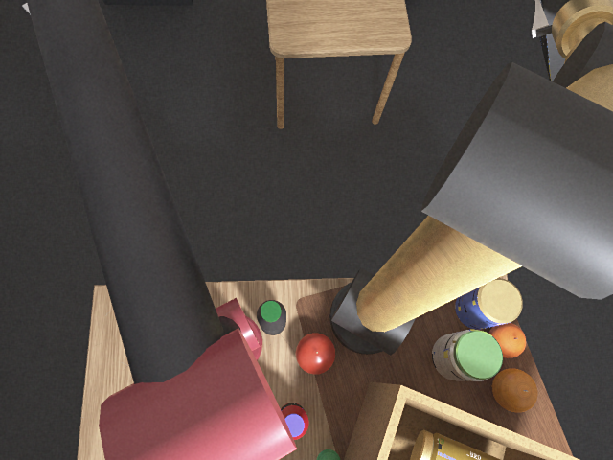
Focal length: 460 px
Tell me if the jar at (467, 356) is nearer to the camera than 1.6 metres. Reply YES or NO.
YES.
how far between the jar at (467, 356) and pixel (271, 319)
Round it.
About 0.31 metres.
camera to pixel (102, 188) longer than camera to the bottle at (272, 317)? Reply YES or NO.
NO.
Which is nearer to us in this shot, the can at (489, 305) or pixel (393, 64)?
The can at (489, 305).
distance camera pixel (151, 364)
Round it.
About 0.25 metres.
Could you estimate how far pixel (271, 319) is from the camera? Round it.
About 0.68 metres.
